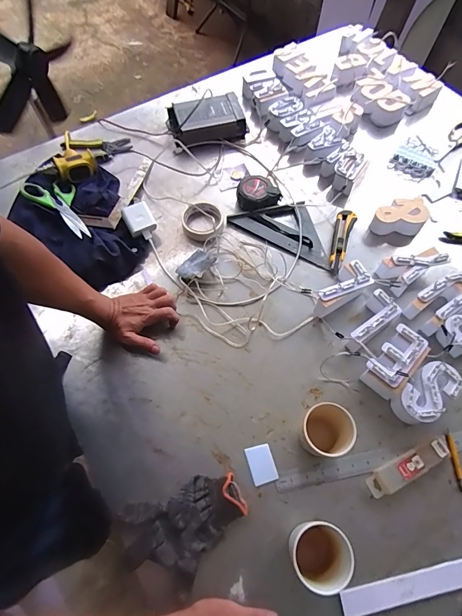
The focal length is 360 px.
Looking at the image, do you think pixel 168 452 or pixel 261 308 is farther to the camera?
pixel 261 308

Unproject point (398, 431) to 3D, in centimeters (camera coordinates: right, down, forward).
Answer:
(27.6, 20.3, 58.6)

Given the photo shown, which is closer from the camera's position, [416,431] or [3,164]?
[416,431]

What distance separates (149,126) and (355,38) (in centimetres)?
68.5

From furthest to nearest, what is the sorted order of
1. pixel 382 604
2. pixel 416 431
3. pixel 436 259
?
pixel 436 259 > pixel 416 431 > pixel 382 604

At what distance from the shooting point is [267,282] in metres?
0.71

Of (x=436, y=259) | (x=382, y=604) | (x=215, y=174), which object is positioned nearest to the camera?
(x=382, y=604)

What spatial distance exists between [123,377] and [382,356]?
0.46 m

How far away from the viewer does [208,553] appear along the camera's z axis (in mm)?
512

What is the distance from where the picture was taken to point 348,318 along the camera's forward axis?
673 mm

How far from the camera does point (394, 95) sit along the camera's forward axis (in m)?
0.92

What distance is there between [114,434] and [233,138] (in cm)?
72.9

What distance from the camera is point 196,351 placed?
650 mm

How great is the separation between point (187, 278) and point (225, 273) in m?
0.08

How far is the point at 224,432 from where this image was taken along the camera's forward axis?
0.59m

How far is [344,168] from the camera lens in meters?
0.81

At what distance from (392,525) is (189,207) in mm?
683

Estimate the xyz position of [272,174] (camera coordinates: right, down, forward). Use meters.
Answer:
(0.098, -0.316, 0.843)

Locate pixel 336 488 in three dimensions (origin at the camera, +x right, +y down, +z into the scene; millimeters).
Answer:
(163, 278, 549)

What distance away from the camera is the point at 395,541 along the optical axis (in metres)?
0.52

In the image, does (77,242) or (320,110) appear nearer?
(77,242)

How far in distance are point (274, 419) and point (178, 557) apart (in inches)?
9.51

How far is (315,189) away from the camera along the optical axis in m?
0.88
